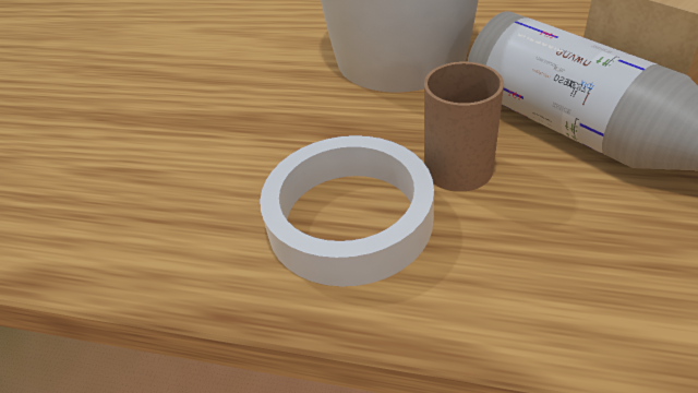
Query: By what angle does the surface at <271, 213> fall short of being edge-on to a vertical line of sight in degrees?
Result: 90
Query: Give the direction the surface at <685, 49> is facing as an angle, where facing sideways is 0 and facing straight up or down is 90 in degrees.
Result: 0
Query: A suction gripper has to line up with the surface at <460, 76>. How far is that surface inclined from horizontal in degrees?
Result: 90
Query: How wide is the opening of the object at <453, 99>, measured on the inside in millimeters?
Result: 39
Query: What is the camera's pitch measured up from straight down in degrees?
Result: 46
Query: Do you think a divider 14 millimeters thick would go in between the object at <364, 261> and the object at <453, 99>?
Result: No
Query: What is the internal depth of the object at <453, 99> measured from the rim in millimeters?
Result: 56
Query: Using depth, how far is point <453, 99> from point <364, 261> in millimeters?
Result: 122
